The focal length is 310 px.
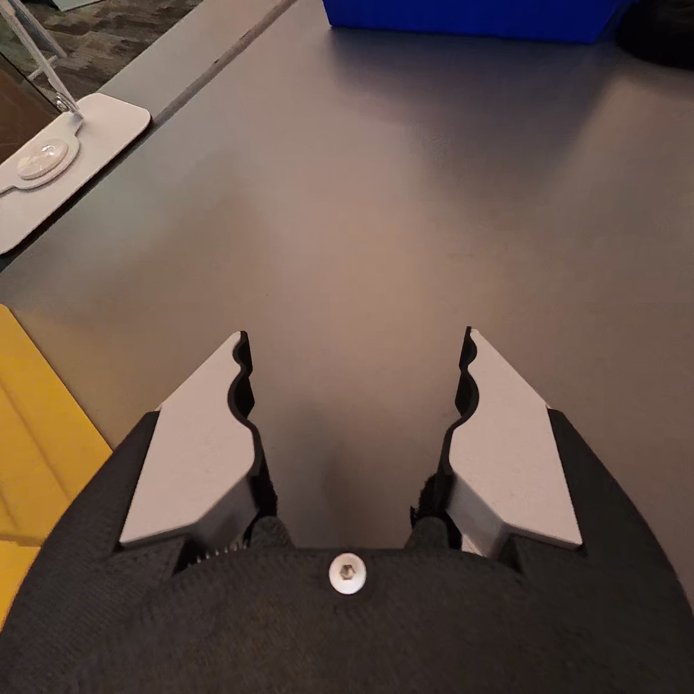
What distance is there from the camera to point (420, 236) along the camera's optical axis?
0.213 meters

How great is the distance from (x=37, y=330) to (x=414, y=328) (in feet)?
1.012

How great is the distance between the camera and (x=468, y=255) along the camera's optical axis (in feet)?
0.650

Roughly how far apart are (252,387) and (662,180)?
0.918 feet

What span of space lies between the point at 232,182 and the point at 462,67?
223 mm

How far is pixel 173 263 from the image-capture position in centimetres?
26.3

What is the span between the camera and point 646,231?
0.175m

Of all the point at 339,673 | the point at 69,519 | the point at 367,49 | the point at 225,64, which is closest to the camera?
the point at 339,673

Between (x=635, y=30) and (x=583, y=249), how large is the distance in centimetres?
19.0

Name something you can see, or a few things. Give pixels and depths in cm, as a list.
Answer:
- bare grey table (348, 204): 24.2 cm

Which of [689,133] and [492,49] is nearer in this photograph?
[689,133]

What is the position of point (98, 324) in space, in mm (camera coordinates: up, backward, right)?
(17, -255, -195)

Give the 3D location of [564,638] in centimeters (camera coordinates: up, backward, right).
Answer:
(-4.0, -4.1, 3.0)

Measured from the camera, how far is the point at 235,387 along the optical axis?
0.098m

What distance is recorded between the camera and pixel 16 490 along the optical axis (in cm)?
12.0

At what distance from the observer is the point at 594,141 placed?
0.209 metres

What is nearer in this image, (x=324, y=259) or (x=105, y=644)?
(x=105, y=644)

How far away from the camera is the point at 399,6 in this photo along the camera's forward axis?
0.299 metres
